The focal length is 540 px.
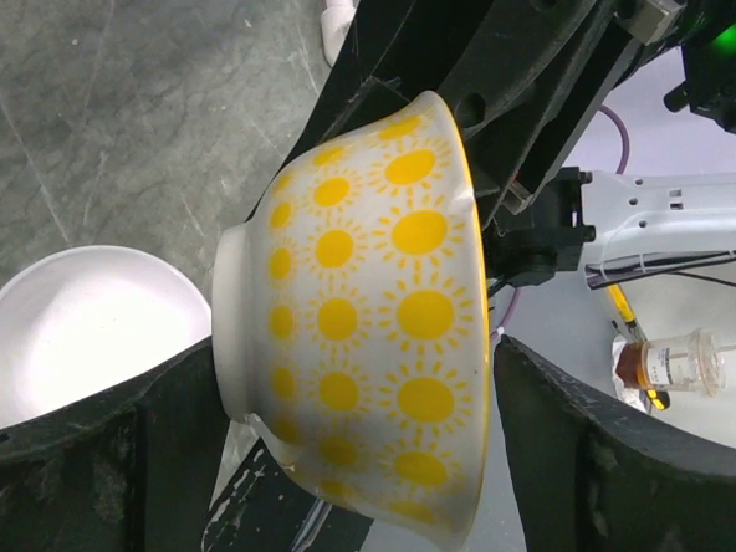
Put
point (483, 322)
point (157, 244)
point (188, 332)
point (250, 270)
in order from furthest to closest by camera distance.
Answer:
point (157, 244) → point (188, 332) → point (250, 270) → point (483, 322)

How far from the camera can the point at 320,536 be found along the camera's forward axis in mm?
369

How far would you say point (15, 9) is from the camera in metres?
0.299

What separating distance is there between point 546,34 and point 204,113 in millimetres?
295

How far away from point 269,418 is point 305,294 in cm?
3.0

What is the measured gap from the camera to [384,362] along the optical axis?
99mm

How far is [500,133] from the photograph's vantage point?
16.5cm

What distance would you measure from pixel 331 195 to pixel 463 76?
0.193ft

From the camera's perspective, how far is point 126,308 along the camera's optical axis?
0.299 meters

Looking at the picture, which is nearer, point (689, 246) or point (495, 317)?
point (689, 246)

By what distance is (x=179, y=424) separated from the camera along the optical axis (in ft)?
0.351

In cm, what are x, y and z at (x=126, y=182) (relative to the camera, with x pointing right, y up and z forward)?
(-14.4, 5.6, 32.5)

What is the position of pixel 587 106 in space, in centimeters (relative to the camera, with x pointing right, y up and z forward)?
(6.6, 5.1, 16.0)

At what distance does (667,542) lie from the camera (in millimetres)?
57

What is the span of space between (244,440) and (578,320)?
1.746 ft

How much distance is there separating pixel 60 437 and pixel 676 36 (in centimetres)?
23.1

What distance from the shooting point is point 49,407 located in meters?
0.270

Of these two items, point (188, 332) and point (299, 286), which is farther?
point (188, 332)

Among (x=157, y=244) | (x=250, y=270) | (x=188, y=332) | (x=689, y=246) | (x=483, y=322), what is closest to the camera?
(x=483, y=322)

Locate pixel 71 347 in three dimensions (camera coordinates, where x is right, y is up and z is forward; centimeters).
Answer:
(-15.4, -3.7, 28.3)

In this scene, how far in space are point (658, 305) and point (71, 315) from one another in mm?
819

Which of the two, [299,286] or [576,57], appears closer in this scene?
[299,286]

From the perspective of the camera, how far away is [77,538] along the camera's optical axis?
73 mm
